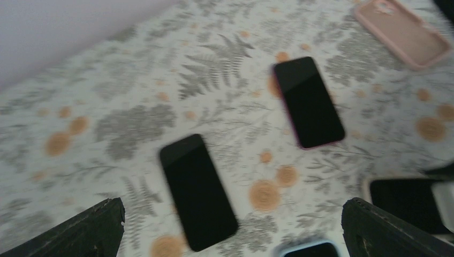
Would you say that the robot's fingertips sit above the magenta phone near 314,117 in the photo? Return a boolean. False
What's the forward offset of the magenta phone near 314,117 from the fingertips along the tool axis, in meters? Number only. 0.244
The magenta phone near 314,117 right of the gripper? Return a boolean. True
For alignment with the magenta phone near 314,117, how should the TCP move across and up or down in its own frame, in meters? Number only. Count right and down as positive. (0.122, 0.058)
